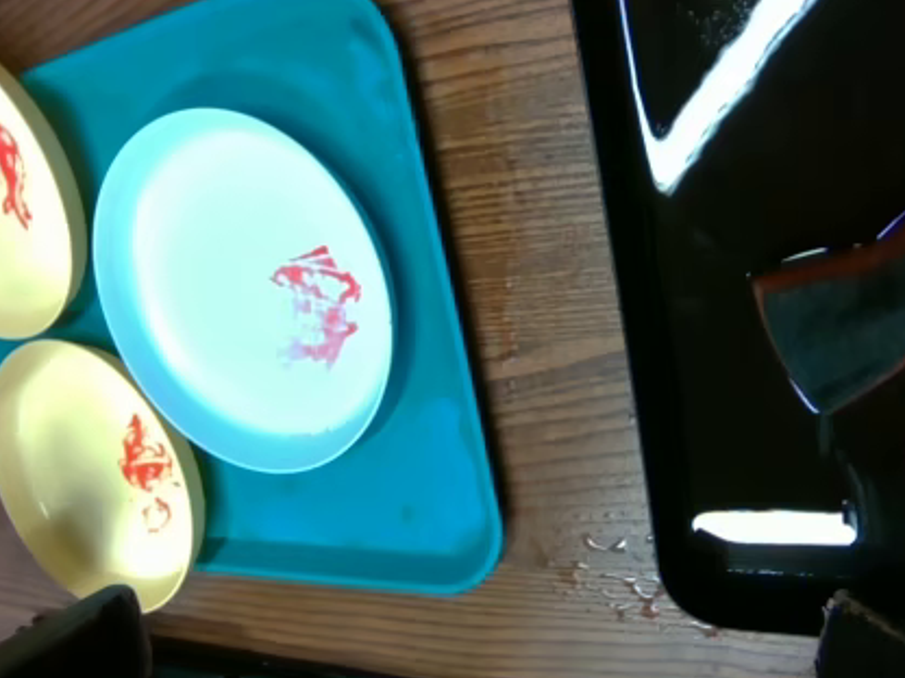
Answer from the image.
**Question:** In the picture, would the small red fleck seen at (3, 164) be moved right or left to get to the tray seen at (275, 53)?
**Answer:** Right

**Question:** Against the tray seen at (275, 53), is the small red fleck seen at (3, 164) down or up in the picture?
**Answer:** Down

